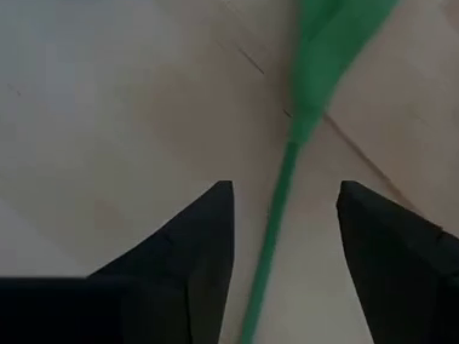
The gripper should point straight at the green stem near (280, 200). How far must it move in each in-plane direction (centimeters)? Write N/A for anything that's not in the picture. 0.2 cm to the left, then 0.8 cm down
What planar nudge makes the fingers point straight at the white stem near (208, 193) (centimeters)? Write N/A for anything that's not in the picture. N/A
